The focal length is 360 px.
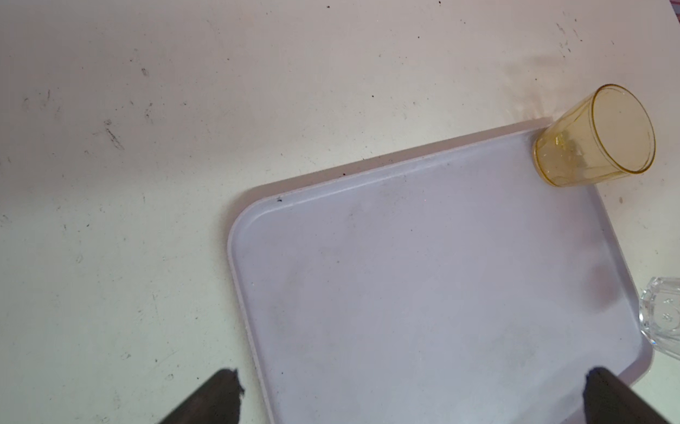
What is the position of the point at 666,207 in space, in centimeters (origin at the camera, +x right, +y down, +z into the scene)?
(43.1, -0.4, 40.7)

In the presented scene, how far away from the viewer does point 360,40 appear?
0.348 metres

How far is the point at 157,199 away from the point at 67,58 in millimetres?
112

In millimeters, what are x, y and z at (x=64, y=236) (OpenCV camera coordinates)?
(-170, 13, 273)

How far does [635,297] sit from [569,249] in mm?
95

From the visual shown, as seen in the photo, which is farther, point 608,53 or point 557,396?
point 608,53

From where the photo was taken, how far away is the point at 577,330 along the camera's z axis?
1.116 ft

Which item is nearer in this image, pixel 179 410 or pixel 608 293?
pixel 179 410

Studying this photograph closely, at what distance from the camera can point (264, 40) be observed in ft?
1.071

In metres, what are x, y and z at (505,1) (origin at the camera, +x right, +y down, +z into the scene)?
(0.206, -0.246, 0.405)

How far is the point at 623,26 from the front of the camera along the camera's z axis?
0.457 m

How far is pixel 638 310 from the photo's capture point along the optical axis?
350 mm

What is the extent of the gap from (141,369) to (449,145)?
291 mm

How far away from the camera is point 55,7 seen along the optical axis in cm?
29.6

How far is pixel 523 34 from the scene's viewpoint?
0.403 meters

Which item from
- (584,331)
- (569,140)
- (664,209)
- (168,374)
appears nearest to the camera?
(168,374)

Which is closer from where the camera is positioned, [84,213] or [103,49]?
[84,213]

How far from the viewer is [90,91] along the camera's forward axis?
0.291 m

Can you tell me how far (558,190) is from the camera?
367 millimetres

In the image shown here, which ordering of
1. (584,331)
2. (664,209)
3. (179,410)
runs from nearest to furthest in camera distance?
(179,410)
(584,331)
(664,209)

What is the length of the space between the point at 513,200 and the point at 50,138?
1.236 ft

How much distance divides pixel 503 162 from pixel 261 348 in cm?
27.5

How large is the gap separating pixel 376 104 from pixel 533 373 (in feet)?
0.914
